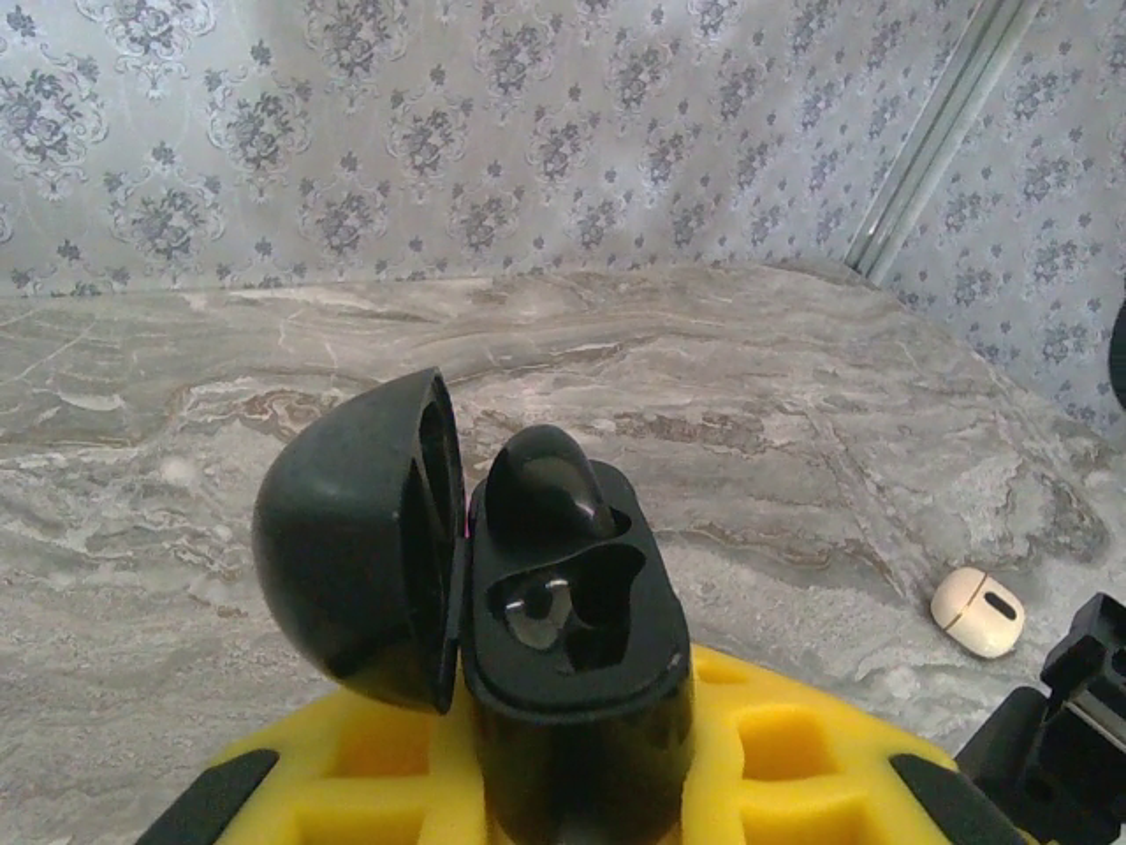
<question>in this photo, which way does the seated earbud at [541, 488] have to slide to end up at the lid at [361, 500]: right or left?</question>
<answer>left</answer>
<question>Based on the photo, is the seated earbud narrow enough to grip with fingers that open to 3 cm?</question>
<answer>Yes</answer>
